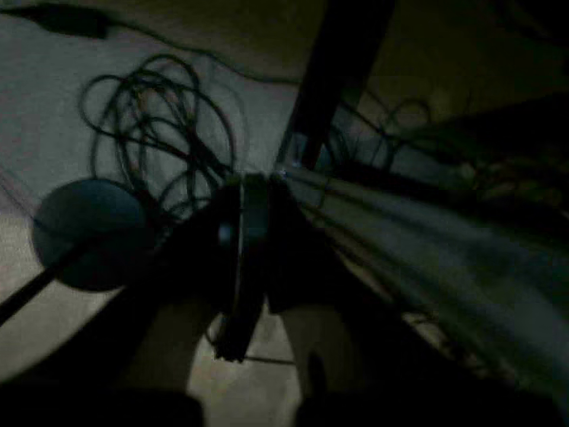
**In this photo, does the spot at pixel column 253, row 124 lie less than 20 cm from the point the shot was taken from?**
nope

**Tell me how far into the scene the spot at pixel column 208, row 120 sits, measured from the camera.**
It's 36.3 cm away.

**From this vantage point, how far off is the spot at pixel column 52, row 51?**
Close to 30.7 cm.

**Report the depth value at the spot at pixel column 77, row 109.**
The spot at pixel column 77, row 109 sits about 32.3 cm away.

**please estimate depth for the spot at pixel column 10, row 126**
The camera is 31.4 cm from the spot at pixel column 10, row 126.

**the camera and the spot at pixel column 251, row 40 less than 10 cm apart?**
nope

